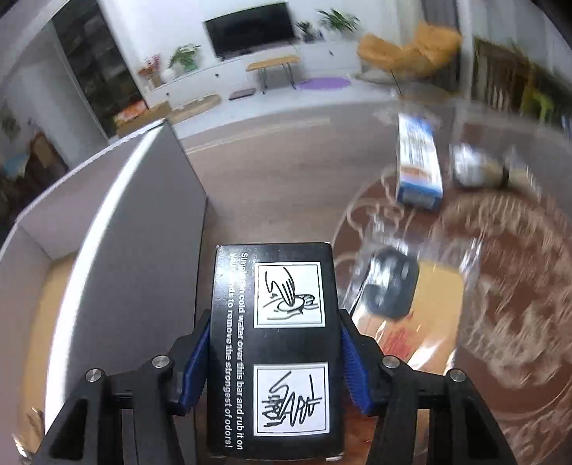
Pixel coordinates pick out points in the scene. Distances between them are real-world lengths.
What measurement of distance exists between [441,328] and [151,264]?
19.8 centimetres

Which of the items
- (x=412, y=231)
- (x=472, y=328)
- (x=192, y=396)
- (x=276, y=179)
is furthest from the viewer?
(x=276, y=179)

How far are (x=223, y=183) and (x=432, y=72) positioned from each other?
2.095 m

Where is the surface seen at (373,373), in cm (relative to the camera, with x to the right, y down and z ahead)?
(3.0, 4.6, 6.7)

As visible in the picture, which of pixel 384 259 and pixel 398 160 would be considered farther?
pixel 398 160

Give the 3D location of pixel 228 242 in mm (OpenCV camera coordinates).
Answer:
(-51, 9, 214)

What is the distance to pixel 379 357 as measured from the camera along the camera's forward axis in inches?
2.93

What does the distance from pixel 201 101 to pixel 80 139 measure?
2166 millimetres

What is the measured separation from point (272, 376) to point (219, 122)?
2160 mm

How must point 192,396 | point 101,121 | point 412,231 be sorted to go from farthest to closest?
point 101,121 > point 412,231 > point 192,396

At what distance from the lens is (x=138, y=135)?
0.681ft

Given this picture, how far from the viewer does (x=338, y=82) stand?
6.677ft

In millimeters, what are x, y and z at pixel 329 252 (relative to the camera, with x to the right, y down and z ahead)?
(21, 9, 114)

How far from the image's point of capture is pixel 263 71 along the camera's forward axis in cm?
212.6

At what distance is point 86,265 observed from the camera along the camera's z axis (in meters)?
0.094

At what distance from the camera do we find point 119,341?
95mm

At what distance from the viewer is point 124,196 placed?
13.0cm

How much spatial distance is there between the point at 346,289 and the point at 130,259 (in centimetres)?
14.5

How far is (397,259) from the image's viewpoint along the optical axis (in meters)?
0.173

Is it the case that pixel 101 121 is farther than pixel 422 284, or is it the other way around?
pixel 101 121

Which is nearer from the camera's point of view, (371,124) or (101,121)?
(371,124)

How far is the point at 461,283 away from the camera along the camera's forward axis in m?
0.146

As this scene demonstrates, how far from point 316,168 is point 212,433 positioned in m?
0.255
